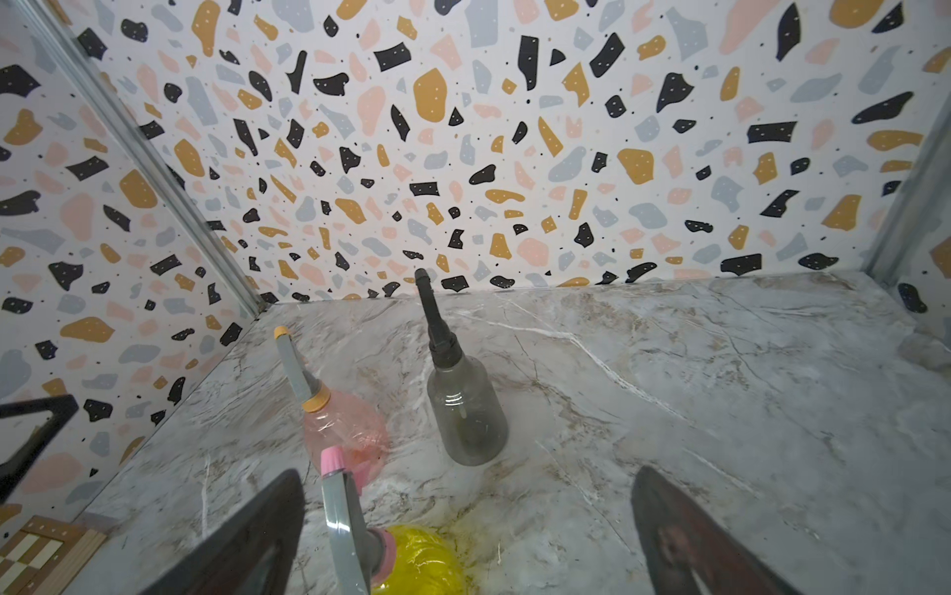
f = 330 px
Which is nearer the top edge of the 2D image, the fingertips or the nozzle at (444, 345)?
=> the nozzle at (444, 345)
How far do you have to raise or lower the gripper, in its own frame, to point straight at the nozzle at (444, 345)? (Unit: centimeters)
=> 9.6 centimetres down
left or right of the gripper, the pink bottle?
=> left
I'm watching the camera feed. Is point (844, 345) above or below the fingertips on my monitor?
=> above
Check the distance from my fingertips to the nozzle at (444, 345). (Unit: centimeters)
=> about 22.7 centimetres
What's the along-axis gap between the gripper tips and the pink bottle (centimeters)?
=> about 21.5 centimetres
